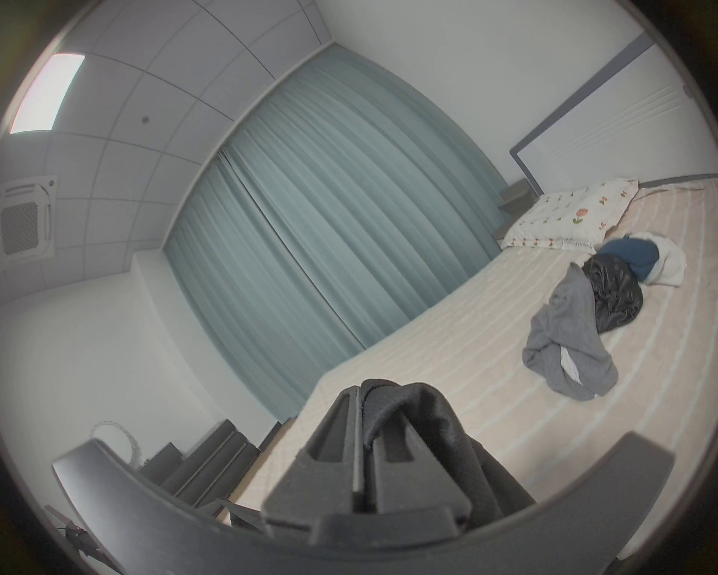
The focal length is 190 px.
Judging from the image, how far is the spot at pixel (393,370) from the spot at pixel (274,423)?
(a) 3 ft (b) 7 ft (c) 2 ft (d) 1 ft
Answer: (b) 7 ft
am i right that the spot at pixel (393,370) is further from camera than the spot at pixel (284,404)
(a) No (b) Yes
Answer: (a) No
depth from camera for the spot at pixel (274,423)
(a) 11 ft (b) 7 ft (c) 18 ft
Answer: (b) 7 ft
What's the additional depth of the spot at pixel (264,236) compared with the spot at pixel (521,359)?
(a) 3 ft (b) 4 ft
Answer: (b) 4 ft
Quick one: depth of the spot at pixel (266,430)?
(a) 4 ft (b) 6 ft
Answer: (b) 6 ft
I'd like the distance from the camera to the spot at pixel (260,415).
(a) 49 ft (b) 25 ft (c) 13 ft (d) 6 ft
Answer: (d) 6 ft
